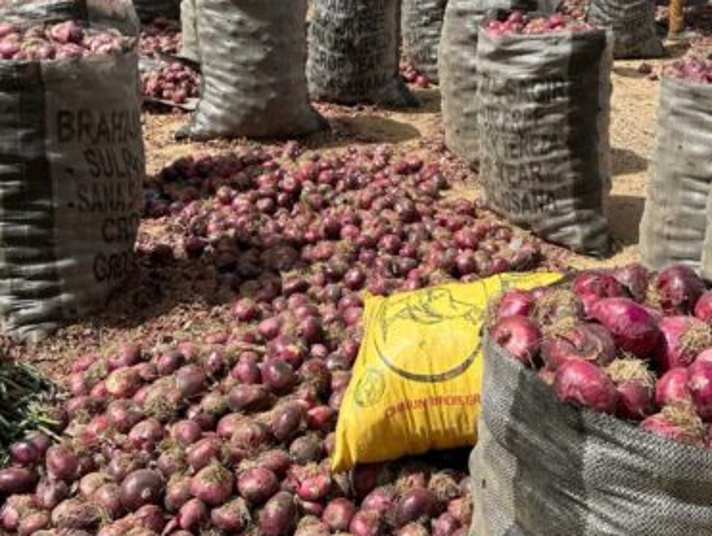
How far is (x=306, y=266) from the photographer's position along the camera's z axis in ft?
13.8

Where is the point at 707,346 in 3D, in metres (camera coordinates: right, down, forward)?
(0.64, 0.15, 1.69)

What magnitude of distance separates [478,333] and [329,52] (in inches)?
159

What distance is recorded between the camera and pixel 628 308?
1.72 m

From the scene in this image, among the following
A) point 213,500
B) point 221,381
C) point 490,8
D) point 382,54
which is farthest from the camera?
point 382,54

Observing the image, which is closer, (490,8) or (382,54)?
(490,8)

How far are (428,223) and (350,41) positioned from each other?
2.23 metres

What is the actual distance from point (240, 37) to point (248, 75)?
0.22 m

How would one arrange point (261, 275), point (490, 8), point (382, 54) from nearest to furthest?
point (261, 275), point (490, 8), point (382, 54)

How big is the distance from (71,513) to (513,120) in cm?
259

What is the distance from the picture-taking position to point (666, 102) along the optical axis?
3720mm

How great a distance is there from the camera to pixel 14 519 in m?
2.80

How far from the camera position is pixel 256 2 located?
5.35m

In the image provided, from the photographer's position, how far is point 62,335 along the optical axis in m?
3.70

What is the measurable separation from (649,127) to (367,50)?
209 cm

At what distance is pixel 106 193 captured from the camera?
3.75 meters

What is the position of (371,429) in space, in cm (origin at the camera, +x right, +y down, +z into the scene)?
(5, 45, 270)

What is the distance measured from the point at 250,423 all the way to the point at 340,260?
1318 mm

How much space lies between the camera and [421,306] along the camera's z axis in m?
2.85

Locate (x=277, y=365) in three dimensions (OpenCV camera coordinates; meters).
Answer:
(-0.25, 0.32, 3.19)

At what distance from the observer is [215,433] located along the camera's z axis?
3047mm

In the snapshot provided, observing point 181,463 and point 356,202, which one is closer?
point 181,463
